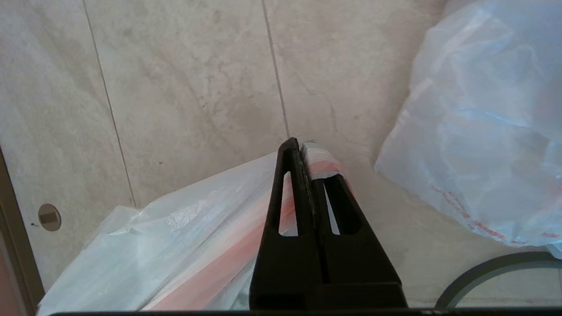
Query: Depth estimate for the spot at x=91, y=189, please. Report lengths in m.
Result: 0.542
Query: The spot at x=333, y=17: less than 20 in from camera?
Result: Yes
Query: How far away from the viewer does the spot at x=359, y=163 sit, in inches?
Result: 15.9
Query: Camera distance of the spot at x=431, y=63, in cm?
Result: 29.2
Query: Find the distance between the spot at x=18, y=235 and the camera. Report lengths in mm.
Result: 603
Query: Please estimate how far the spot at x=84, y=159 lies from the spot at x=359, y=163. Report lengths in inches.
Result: 20.0
